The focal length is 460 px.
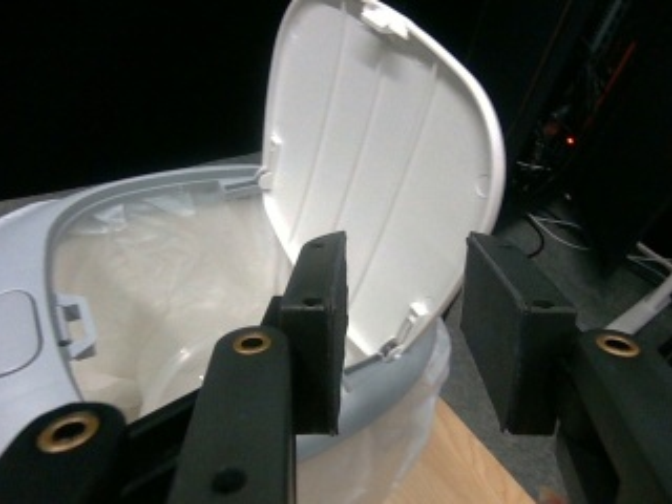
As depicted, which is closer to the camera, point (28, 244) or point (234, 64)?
point (28, 244)

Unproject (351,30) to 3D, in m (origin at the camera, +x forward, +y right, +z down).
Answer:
(0.201, 0.007, -0.098)

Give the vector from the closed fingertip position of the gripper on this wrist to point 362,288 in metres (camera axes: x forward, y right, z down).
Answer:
(0.122, -0.001, 0.010)

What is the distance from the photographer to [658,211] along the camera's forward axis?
4.186ft

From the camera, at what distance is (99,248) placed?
0.905ft

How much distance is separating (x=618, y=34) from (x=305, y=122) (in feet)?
5.797

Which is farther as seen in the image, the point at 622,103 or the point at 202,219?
the point at 622,103

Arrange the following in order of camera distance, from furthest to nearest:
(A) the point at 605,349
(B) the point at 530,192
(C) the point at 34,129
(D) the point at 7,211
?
(B) the point at 530,192, (D) the point at 7,211, (C) the point at 34,129, (A) the point at 605,349

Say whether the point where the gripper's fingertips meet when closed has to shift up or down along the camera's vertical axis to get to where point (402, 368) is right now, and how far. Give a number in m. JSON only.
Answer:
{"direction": "down", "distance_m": 0.044}

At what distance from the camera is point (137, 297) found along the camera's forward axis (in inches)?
12.75

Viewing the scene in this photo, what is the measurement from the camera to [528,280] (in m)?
0.083

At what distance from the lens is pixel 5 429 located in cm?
16.1

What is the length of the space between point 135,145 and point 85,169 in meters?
0.152

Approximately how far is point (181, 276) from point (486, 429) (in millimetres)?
969

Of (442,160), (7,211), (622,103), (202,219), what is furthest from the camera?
(622,103)

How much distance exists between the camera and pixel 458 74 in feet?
0.497

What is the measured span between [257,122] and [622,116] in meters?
1.250

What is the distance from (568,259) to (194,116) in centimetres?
142.4

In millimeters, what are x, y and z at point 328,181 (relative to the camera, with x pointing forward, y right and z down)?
(246, -3, -38)

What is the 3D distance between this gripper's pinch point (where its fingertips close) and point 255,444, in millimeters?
65

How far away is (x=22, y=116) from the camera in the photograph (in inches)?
45.58

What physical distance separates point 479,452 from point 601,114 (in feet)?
5.362

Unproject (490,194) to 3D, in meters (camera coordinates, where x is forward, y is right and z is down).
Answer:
(0.152, 0.052, -0.020)

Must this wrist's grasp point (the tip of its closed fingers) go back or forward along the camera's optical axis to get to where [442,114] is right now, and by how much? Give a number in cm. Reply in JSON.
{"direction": "forward", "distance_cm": 5.5}

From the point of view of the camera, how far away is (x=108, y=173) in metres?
1.383

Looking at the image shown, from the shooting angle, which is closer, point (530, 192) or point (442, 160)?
point (442, 160)

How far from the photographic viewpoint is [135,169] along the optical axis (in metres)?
1.420
